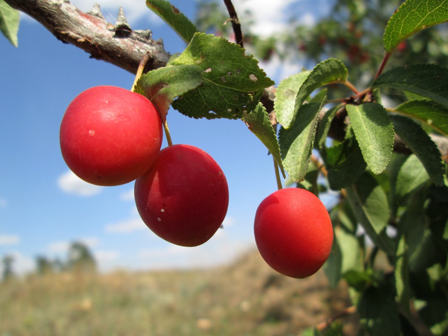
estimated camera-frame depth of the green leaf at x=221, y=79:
0.116 m
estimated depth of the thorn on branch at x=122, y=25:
0.133 m
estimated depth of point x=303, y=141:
0.134 m
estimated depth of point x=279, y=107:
0.133 m
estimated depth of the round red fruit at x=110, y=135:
0.108 m
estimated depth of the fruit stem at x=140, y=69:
0.125 m
